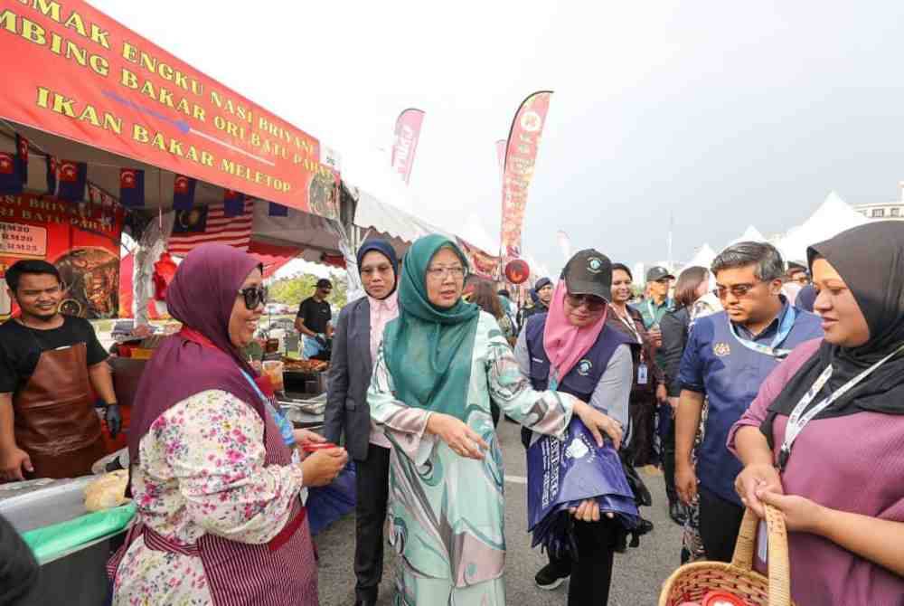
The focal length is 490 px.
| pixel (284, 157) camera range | 2.56 m |
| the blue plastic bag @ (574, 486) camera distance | 1.13 m |
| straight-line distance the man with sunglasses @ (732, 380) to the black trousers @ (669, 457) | 1.43 m |
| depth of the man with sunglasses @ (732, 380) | 1.39 m |
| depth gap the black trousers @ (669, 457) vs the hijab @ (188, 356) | 1.67 m |
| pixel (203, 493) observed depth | 0.88 m |
